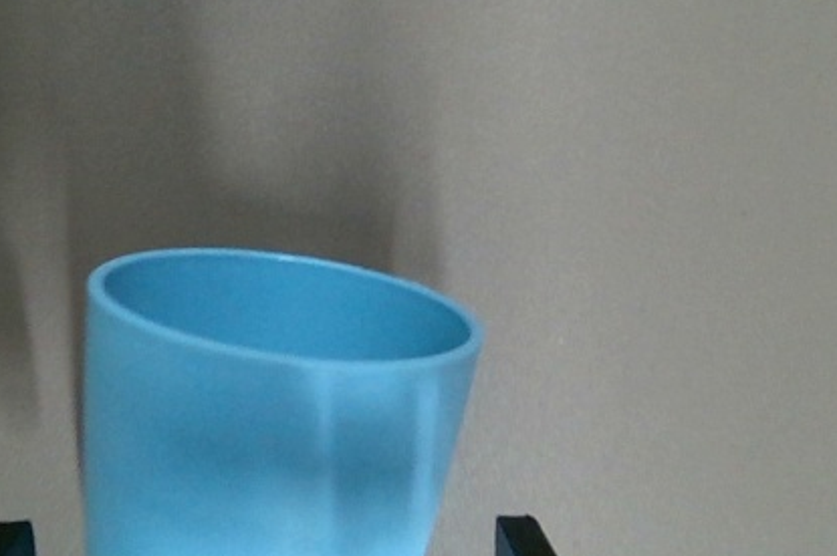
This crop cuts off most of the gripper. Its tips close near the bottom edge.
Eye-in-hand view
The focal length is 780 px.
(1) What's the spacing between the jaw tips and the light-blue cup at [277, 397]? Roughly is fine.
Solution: 5 centimeters.
